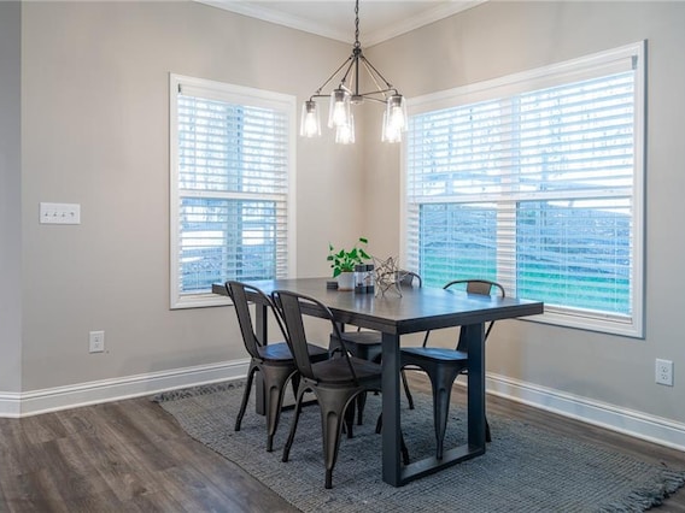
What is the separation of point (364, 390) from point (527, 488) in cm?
80

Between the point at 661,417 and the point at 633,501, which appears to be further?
the point at 661,417

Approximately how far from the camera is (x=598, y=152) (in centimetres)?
315

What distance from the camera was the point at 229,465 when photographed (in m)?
2.62

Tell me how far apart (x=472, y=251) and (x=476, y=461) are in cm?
170

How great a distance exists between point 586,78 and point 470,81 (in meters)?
0.89

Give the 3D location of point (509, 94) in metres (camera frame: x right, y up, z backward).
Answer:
(1.09, 1.06, -3.62)

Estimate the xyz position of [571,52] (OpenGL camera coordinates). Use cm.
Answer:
(134, 120, -326)

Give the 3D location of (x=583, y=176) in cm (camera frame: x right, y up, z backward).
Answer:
(140, 47, -323)

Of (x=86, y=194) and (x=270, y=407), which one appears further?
(x=86, y=194)

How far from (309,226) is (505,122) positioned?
174 cm

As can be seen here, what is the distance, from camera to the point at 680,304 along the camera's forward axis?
2.79m

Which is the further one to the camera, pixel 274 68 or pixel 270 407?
pixel 274 68

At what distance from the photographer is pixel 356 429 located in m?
3.07

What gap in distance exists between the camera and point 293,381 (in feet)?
10.5

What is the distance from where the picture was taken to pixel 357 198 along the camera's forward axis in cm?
484

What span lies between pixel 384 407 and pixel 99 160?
2.41 m

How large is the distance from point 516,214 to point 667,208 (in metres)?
0.96

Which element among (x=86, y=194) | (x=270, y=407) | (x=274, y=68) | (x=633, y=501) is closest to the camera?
(x=633, y=501)

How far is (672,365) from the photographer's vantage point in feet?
9.28

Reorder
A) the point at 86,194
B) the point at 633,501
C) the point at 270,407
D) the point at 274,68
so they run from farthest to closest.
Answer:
the point at 274,68 → the point at 86,194 → the point at 270,407 → the point at 633,501

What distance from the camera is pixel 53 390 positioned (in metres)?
3.44

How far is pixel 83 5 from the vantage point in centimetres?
346
